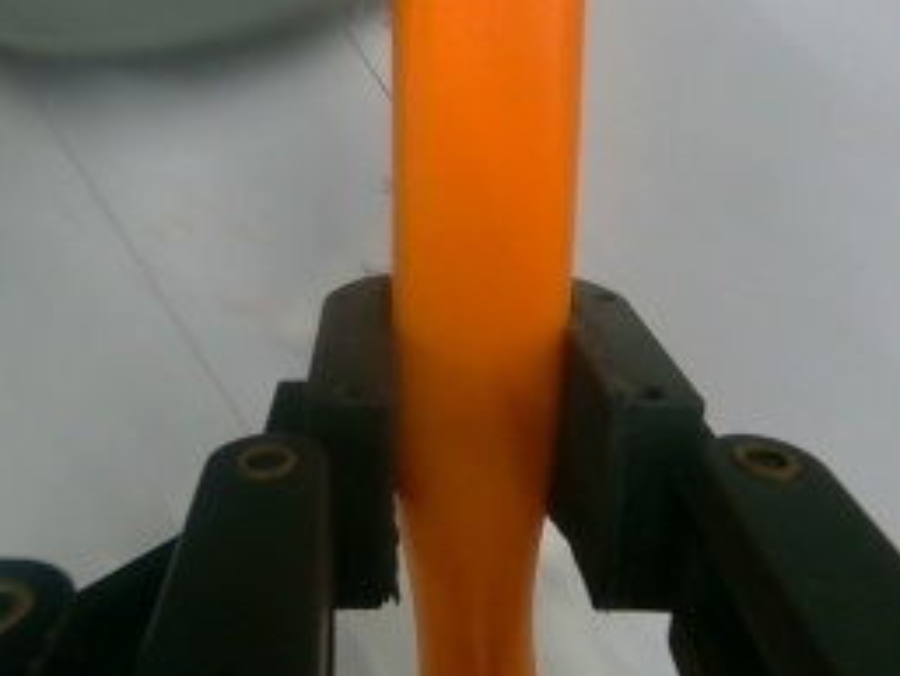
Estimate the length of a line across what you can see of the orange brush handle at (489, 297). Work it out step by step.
Real size ≈ 2.0 cm
Opposite edges: (400, 297), (569, 297)
Size in pixels = 569 - 400 = 169 px
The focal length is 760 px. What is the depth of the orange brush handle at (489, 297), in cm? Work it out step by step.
Distance = focal length * real size / size in pixels = 760 * 2.0 / 169 = 9.0 cm
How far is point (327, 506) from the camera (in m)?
0.067
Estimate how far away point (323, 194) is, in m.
0.230
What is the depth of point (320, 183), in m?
0.232
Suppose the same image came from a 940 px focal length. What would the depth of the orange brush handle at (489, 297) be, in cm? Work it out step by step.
Distance = focal length * real size / size in pixels = 940 * 2.0 / 169 = 11.1 cm
